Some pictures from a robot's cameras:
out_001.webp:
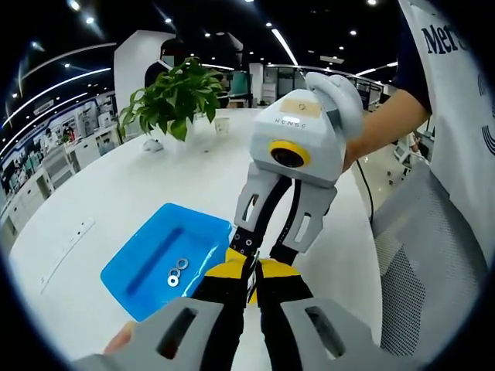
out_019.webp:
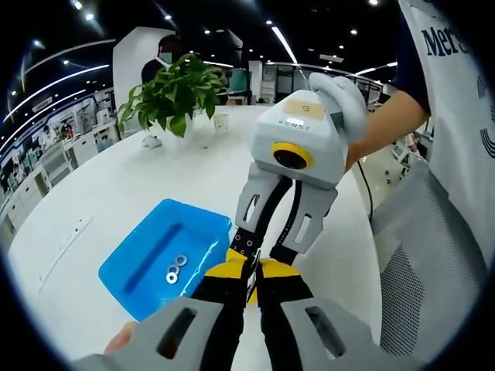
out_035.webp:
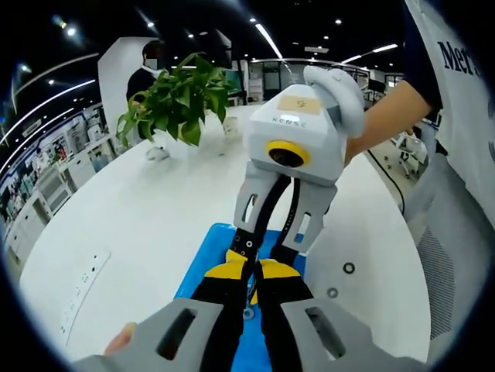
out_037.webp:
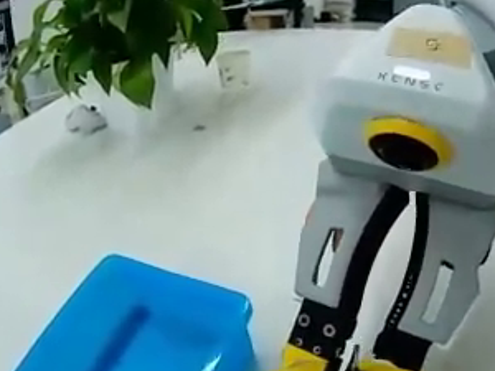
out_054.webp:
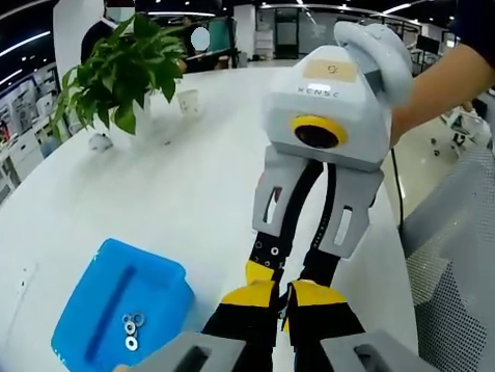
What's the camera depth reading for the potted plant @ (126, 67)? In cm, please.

36.9 centimetres

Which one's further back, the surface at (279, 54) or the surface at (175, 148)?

The surface at (279, 54)

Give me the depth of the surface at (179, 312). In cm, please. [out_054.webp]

18.6 centimetres

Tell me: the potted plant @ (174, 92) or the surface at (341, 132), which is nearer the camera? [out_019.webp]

The surface at (341, 132)

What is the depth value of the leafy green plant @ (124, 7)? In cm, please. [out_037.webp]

39.0 centimetres

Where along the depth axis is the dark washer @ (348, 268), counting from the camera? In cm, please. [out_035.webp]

18.1 centimetres

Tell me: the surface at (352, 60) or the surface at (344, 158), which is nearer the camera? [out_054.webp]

The surface at (352, 60)

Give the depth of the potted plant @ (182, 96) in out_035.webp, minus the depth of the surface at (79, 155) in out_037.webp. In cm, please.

-22.3 centimetres

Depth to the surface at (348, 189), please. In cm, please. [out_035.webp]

32.6 centimetres

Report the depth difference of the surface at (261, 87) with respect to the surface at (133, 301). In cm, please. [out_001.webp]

543.5 centimetres

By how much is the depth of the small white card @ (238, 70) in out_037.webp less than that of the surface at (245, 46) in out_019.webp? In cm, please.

70.6 centimetres

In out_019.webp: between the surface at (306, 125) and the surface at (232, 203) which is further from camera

The surface at (232, 203)

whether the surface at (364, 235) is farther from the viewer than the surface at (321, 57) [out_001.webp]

Nope

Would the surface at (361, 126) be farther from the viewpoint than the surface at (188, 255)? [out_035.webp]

Nope

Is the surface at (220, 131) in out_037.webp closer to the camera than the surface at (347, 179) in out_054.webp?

Nope

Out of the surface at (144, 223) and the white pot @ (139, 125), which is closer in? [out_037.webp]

The surface at (144, 223)

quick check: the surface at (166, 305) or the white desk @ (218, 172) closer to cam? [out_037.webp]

The surface at (166, 305)

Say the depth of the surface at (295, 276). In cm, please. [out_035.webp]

8.4 centimetres

